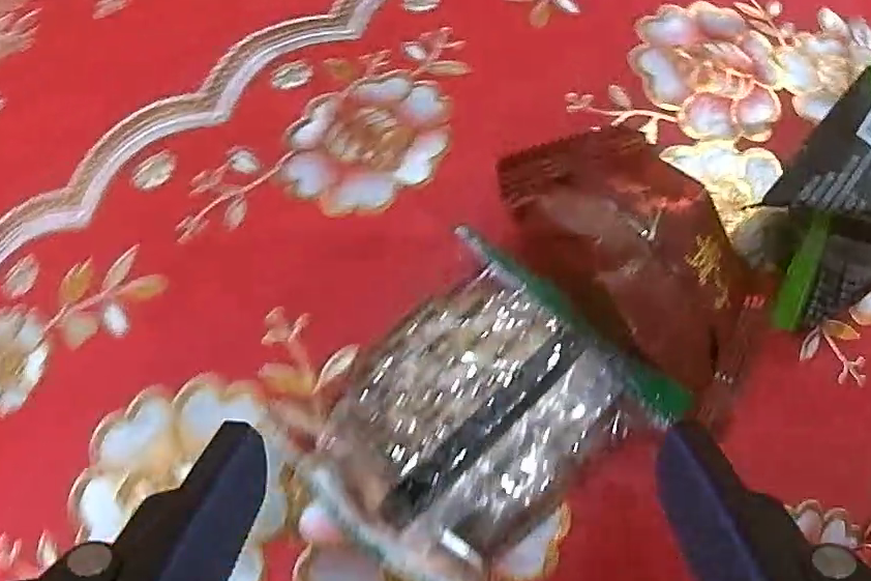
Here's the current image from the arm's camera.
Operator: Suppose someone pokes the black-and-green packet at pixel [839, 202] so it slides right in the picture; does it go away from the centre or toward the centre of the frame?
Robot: away from the centre
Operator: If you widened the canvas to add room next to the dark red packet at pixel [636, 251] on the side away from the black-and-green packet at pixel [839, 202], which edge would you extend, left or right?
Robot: left
